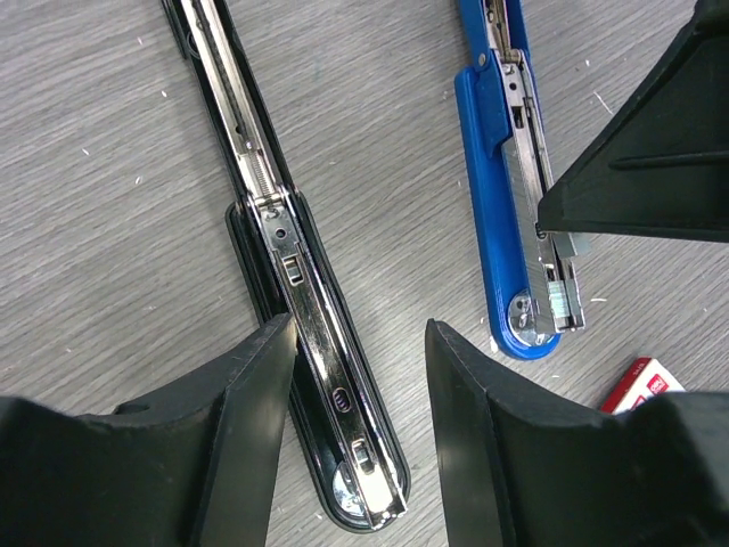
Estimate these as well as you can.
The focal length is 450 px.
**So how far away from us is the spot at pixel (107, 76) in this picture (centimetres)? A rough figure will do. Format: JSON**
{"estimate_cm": 20}

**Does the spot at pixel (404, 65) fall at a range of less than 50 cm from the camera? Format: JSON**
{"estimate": true}

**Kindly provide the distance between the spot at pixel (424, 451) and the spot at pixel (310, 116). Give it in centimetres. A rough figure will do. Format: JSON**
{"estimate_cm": 17}

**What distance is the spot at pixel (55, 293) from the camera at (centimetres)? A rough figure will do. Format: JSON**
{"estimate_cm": 19}

